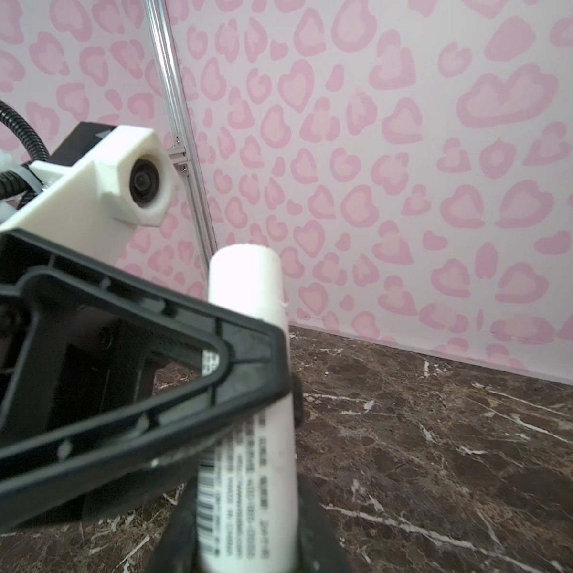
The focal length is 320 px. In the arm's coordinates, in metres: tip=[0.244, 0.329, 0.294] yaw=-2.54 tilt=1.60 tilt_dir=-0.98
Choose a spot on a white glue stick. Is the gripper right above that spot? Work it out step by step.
White glue stick: pixel (248, 472)
Where the gripper would land: (240, 470)
Error right in the picture ≈ 0.007 m
Error up in the picture ≈ -0.017 m
Picture right, in the arm's axes = (cos(yaw), sin(yaw)) = (cos(-2.54), sin(-2.54)) = (-0.824, -0.566)
Picture up, in the arm's axes = (-sin(yaw), cos(yaw)) = (0.566, -0.824)
Move = error right × picture right + error up × picture up = 0.007 × (-0.824, -0.566) + (-0.017) × (0.566, -0.824) = (-0.015, 0.010) m
Goal = tip + move = (0.244, 0.329) + (-0.015, 0.010) = (0.229, 0.339) m
Length of the move = √((-0.015)² + 0.010²) = 0.018 m
Lined up (within 0.02 m)? 0.018 < 0.02, so yes
